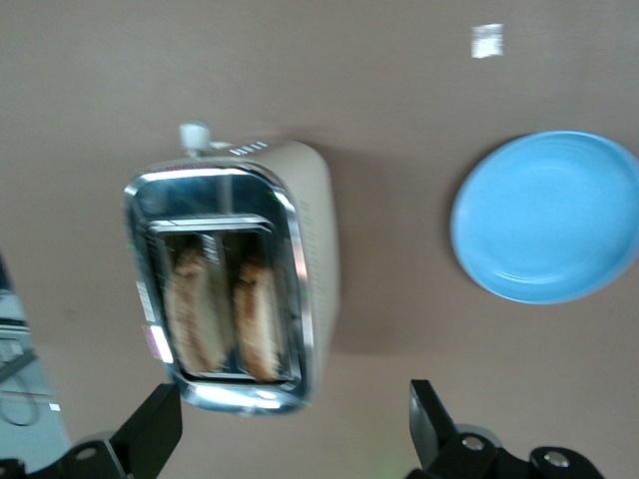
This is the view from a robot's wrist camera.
Which of the gripper's sides, left or right, faces away from the toaster near (232, 222) from the wrist camera's view?
right
Suppose two copies of the blue plate near (544, 224) slid sideways at the same speed in opposite directions. Which way, left or right, is the one that exits the photo last going?
left
In standard image coordinates, is the x value of the blue plate near (544, 224) less than half the image width?
no
